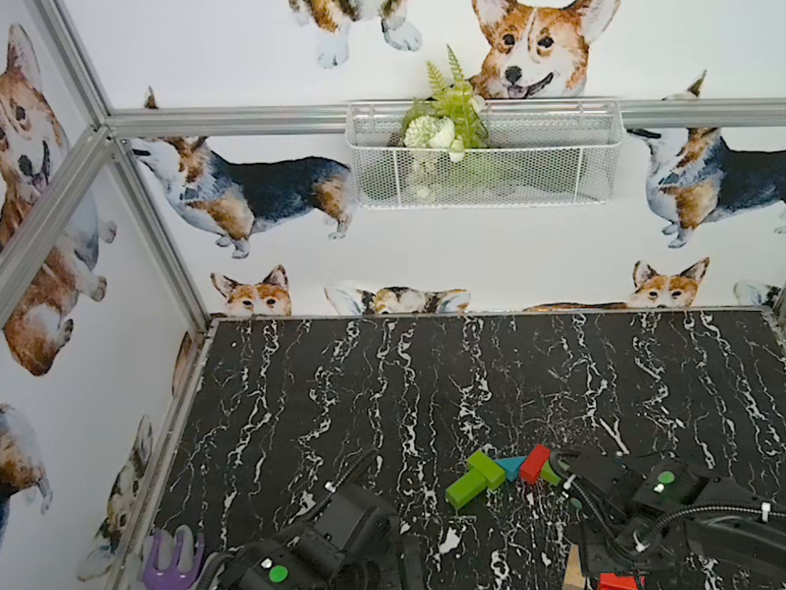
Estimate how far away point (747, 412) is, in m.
1.09
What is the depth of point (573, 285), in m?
1.25
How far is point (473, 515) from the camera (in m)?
0.96
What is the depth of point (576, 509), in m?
0.67
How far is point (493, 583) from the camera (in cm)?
89.5
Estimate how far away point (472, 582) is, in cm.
89.6
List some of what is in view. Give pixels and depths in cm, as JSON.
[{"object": "upper green block", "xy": [488, 469], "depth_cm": 99.0}, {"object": "teal triangle block", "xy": [510, 466], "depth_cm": 99.1}]
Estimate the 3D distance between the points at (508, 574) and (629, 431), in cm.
33.3
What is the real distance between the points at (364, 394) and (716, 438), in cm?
62.2
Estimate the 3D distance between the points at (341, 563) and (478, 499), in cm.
42.4
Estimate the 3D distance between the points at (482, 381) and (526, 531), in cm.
30.2
